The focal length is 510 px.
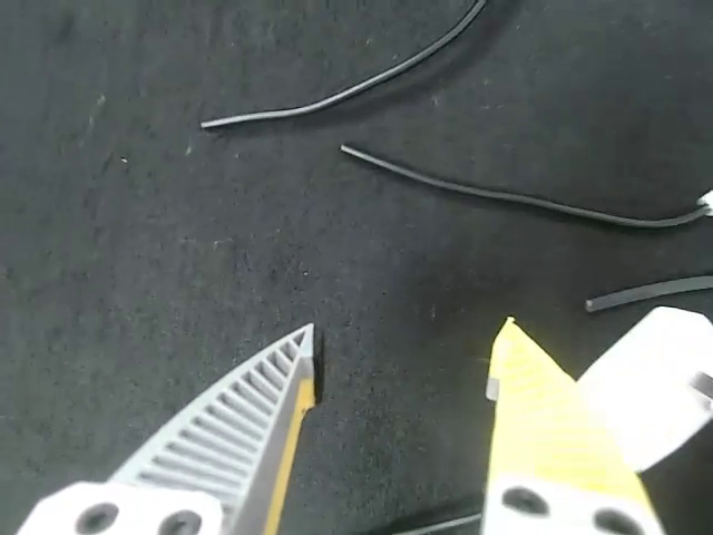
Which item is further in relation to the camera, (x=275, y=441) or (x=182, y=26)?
(x=182, y=26)

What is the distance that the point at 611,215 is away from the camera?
0.18 metres

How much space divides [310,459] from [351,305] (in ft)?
0.18

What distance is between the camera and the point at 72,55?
0.18m

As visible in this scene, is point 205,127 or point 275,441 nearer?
point 275,441

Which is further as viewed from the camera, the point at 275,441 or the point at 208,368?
the point at 208,368

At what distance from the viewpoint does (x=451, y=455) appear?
17.7 cm

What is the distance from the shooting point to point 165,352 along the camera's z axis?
17.8 cm

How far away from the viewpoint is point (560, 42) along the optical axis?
0.18 m

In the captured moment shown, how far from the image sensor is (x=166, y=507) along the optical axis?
0.07m

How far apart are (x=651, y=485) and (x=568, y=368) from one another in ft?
0.16

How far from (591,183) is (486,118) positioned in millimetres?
43

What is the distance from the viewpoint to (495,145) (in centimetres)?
17.7

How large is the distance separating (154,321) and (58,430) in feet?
0.17

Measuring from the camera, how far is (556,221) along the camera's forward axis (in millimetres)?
176

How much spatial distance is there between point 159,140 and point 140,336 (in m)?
0.07

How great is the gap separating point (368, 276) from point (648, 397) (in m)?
0.10

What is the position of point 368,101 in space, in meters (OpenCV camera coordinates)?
(0.008, -0.056, 0.177)

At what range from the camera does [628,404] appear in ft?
0.52

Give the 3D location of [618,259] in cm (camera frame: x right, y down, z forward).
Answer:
(9.5, -0.1, 17.6)

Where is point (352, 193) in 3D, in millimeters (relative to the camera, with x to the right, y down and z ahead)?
(3, -24, 177)
